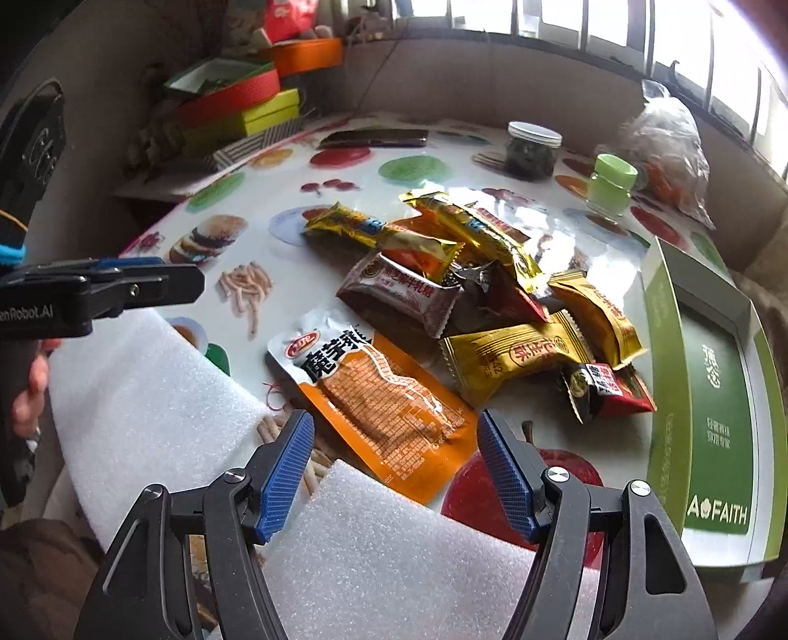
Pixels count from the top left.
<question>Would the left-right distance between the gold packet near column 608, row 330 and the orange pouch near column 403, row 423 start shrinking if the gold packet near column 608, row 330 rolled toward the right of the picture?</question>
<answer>no</answer>
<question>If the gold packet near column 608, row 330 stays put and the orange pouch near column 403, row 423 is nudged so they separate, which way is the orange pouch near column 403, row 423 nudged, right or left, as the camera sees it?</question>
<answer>left</answer>
